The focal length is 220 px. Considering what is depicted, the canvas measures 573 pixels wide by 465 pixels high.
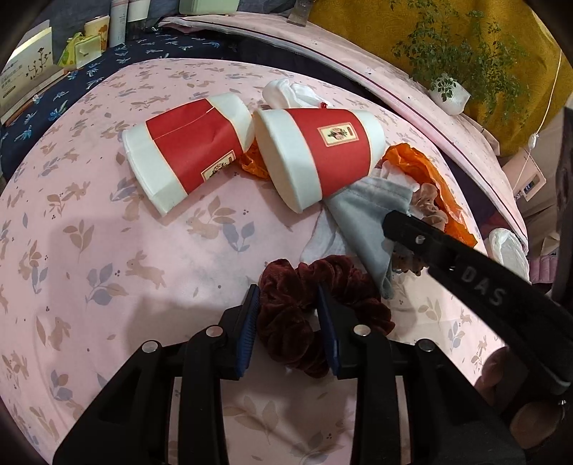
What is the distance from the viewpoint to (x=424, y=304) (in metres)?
0.158

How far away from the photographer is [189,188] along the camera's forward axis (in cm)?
12.5

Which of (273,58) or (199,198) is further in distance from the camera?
(273,58)

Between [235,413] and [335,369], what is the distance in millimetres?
73

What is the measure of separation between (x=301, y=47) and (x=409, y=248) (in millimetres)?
517

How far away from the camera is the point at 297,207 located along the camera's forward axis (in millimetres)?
145

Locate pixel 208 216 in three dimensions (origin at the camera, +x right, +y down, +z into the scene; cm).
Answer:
(-5.3, -1.0, 14.3)

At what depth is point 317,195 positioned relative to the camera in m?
0.143

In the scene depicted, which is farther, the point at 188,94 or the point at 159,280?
the point at 188,94

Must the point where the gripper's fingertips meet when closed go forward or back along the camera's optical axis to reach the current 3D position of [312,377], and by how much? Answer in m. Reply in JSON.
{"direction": "back", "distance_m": 0.029}

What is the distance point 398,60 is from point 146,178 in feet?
3.868

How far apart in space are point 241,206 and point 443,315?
20.4cm

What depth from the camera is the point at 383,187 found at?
15.3 cm

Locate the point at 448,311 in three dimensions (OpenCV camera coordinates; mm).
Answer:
(157, 78, 162)

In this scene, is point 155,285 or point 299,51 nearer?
point 155,285

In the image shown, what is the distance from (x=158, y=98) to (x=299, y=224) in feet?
0.769

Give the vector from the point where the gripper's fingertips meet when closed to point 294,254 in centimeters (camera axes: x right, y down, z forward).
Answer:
(0.5, -2.0, 1.7)

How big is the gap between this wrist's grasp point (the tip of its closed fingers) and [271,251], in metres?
0.027

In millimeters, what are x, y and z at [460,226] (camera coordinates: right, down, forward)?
(162, -5, 159)

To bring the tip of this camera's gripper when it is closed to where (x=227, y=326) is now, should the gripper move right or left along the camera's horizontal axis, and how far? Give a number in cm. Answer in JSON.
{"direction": "left", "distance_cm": 2.4}

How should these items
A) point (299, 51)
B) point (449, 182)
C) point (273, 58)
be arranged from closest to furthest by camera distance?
point (449, 182)
point (299, 51)
point (273, 58)

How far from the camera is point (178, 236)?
0.425 ft

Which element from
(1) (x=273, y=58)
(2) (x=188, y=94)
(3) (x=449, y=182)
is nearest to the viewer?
(2) (x=188, y=94)

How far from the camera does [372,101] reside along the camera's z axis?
40.3cm

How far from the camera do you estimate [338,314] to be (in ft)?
0.288

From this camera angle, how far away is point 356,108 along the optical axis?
1.011 ft

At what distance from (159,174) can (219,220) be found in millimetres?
52
